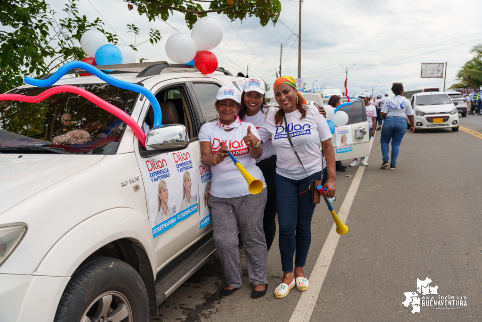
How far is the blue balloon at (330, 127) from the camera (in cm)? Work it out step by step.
Edge pixels: (327, 120), (332, 134)
Actual size ≈ 21.5 cm
Size in pixels = √((332 - 327)² + (134 - 120)²) = 15 px
Focal length ≈ 350 px
Distance = focal length × actual size / size in pixels = 350 × 21.5 / 15 = 501.7 cm
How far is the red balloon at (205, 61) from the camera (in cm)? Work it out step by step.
Edge pixels: (194, 62), (217, 62)
Actual size ≈ 26.1 cm
Size in pixels = 217 - 194 = 23 px
Distance = focal length × actual size / size in pixels = 350 × 26.1 / 23 = 397.2 cm
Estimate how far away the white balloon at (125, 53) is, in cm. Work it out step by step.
Edge pixels: (123, 43), (130, 63)
Actual size ≈ 26.4 cm
Size in pixels = √((130 - 123)² + (63 - 43)²) = 21 px
Distance = focal length × actual size / size in pixels = 350 × 26.4 / 21 = 440.0 cm
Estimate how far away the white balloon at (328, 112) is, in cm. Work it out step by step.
Edge pixels: (326, 104), (330, 119)
Actual size ≈ 26.3 cm
Size in pixels = √((330 - 326)² + (119 - 104)²) = 16 px
Distance = focal length × actual size / size in pixels = 350 × 26.3 / 16 = 575.3 cm
